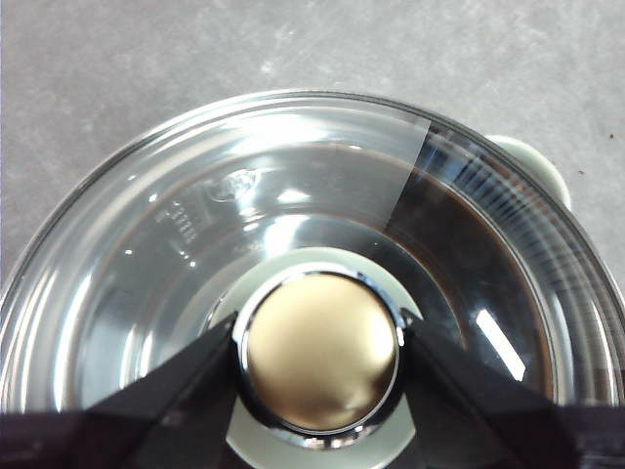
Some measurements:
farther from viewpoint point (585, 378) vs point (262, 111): Point (262, 111)
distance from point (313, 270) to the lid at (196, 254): 9.9 cm
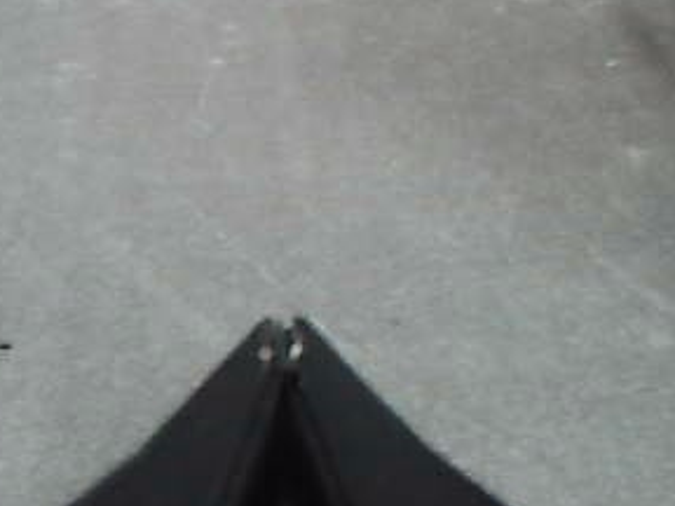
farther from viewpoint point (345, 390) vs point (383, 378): Point (383, 378)
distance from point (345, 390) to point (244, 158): 22.4 cm
